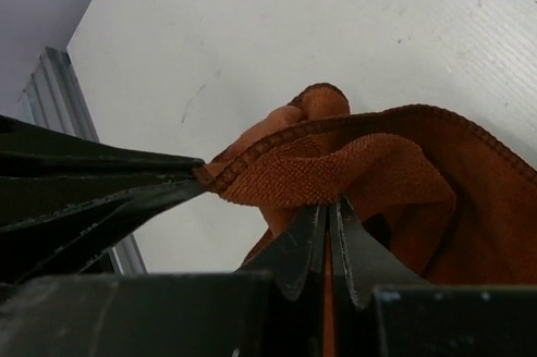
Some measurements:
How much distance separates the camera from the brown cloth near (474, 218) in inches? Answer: Roughly 7.9 inches.
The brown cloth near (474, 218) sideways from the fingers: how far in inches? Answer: Right by 2.7 inches.
